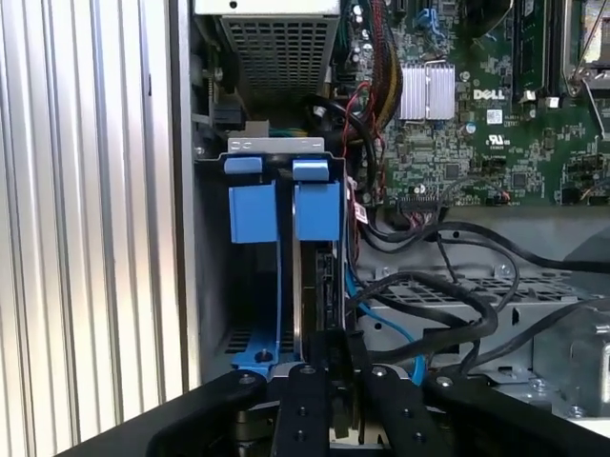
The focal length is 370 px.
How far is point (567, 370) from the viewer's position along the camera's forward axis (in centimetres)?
20.5

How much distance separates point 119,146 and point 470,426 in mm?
337

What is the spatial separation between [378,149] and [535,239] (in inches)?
6.36

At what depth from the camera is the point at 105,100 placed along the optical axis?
0.324 m

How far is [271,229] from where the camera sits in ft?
0.566

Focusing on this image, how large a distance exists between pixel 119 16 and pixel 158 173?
0.457ft

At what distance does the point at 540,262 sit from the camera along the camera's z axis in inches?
11.63

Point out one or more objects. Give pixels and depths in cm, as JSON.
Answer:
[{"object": "finned heatsink", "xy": [426, 92], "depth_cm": 29.9}, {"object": "disk", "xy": [319, 287], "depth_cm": 17.9}]

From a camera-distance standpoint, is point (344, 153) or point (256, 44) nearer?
point (256, 44)

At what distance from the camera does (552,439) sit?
2.85 inches

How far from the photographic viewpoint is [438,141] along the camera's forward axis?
30.7cm

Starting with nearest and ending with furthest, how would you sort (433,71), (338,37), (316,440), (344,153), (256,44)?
1. (316,440)
2. (256,44)
3. (344,153)
4. (338,37)
5. (433,71)

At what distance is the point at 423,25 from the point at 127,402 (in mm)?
416

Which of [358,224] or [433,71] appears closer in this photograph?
[358,224]

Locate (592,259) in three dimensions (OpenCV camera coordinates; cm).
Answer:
(19.9, 2.0, 25.7)

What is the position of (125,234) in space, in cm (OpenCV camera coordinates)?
(-16.2, 0.4, 33.1)

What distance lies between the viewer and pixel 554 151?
0.310m

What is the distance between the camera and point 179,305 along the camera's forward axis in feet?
1.111
